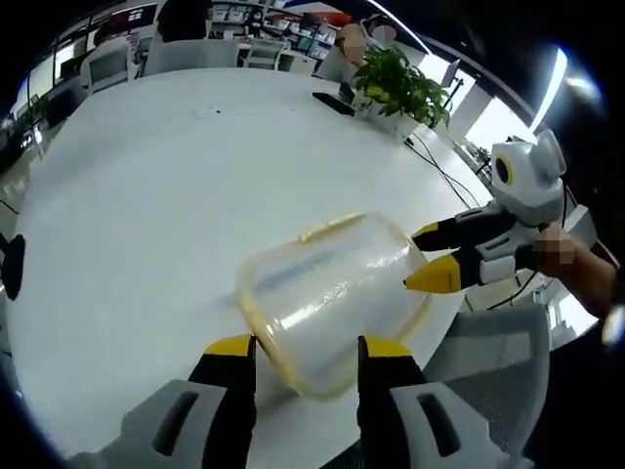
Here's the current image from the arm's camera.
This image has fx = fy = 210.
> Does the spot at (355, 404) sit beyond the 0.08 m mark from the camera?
yep
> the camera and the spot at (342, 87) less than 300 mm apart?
nope
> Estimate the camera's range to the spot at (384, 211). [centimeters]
34.3
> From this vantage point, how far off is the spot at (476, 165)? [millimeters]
2313
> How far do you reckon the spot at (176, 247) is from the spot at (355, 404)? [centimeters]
24.4
